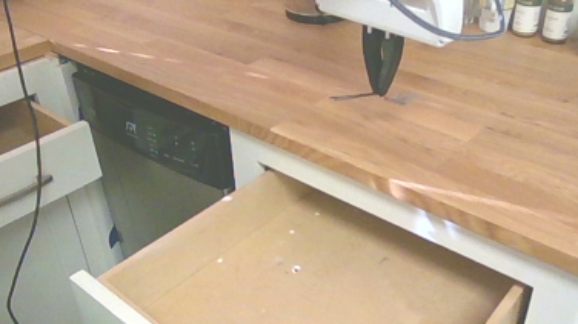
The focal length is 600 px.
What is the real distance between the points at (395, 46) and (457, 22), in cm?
9.3
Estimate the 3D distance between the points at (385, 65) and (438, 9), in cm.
12.4
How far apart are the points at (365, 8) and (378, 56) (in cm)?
6.6
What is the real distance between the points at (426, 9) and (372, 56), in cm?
11.5
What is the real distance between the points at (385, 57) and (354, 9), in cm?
7.2
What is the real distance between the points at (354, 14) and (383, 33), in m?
0.045
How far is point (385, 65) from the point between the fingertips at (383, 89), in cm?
4.6
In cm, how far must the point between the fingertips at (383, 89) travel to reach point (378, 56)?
5.3
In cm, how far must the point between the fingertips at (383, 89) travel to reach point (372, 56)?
5.3
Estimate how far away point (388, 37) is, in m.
0.754
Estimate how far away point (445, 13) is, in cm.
67.1
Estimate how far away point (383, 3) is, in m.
0.726
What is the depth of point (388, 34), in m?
0.751
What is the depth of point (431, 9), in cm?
68.4
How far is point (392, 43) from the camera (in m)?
0.753
